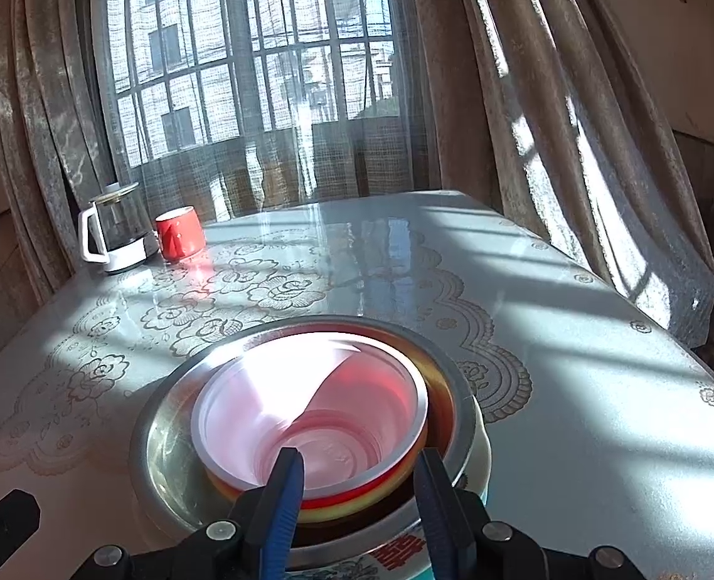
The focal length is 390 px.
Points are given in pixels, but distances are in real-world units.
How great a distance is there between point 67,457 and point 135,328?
227 millimetres

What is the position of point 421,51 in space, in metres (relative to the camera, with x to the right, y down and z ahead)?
(0.182, -0.703, 0.957)

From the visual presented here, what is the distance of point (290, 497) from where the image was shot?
0.302 ft

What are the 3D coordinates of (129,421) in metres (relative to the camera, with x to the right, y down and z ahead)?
(-0.206, 0.110, 0.288)

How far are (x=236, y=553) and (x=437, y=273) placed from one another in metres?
0.45

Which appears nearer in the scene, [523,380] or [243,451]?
[243,451]

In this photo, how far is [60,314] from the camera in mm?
562

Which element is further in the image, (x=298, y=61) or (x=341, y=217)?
(x=298, y=61)

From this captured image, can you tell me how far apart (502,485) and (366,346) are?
121 millimetres

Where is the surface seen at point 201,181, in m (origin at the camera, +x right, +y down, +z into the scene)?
(-0.477, -0.353, 1.107)

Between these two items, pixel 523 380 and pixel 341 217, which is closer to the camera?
pixel 523 380

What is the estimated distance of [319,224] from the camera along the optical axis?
0.75 metres

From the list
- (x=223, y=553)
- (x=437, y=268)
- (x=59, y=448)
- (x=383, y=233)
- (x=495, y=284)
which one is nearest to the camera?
(x=223, y=553)

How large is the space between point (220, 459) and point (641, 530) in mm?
243

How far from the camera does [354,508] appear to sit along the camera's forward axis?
134 mm

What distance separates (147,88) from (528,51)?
119.3 cm

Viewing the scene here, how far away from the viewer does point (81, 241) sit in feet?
2.01

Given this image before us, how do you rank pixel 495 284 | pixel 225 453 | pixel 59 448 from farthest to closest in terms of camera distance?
pixel 495 284 → pixel 59 448 → pixel 225 453

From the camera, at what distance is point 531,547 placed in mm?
60

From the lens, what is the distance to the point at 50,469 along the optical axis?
23.3 cm

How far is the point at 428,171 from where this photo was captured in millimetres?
1155

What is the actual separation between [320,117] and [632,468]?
115.9cm

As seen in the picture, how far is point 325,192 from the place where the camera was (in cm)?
118.0
